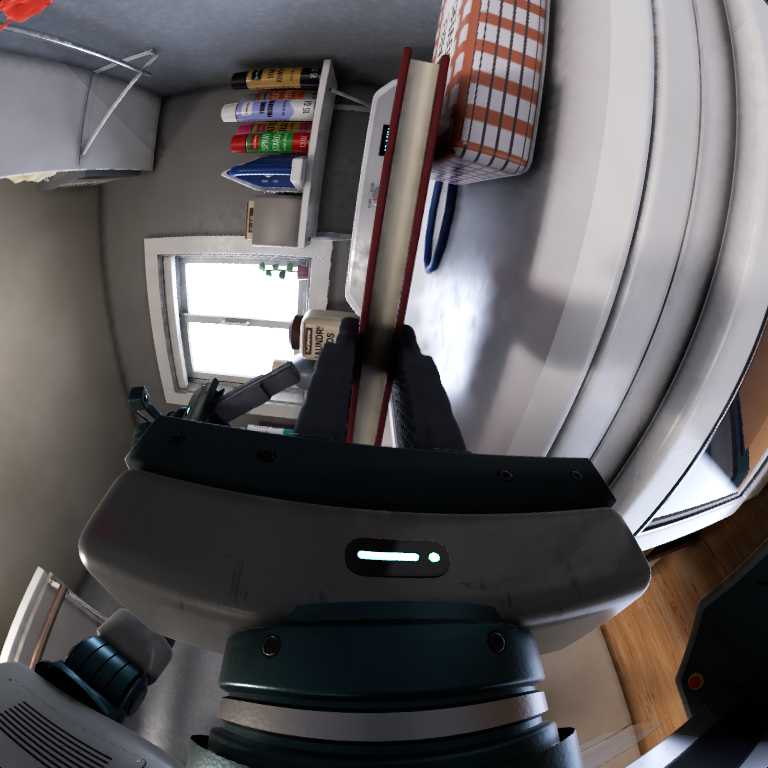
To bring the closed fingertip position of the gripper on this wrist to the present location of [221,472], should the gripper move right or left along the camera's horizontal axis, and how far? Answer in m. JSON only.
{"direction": "left", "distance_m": 0.030}

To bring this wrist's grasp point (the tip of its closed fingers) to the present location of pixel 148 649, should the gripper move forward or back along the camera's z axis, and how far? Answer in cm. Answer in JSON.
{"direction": "forward", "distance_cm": 6.5}

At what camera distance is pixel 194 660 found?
737 mm

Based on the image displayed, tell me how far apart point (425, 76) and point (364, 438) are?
20.5 centimetres

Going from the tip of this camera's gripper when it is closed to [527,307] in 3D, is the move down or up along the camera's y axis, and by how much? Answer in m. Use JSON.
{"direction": "up", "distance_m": 0.022}

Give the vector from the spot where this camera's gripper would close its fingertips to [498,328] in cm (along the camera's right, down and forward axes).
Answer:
(9.1, -1.2, 2.6)

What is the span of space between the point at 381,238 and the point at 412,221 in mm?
17

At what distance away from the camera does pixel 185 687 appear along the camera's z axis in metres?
0.631

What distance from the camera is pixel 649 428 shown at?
0.195 metres

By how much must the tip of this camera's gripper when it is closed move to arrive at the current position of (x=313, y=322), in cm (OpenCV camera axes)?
(-19.3, -14.4, 69.1)

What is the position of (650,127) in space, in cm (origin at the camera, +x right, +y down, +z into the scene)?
(14.8, -14.3, 9.7)

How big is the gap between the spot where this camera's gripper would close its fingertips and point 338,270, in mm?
904

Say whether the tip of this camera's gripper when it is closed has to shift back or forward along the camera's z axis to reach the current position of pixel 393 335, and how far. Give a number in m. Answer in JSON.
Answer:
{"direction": "back", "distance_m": 0.039}

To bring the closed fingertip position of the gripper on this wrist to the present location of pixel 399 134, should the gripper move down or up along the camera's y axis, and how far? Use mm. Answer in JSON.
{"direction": "up", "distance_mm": 85}

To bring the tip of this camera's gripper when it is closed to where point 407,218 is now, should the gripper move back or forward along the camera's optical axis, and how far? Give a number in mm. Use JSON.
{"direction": "back", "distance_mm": 66}

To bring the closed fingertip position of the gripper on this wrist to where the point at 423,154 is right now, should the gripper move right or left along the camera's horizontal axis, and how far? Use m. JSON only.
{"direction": "right", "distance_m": 0.024}

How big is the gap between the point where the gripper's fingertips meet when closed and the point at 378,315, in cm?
4.3

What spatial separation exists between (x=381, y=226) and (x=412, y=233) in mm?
15

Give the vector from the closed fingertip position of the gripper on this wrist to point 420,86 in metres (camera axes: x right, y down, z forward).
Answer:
(0.022, -0.109, -0.100)

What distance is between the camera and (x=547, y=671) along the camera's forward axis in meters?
0.712
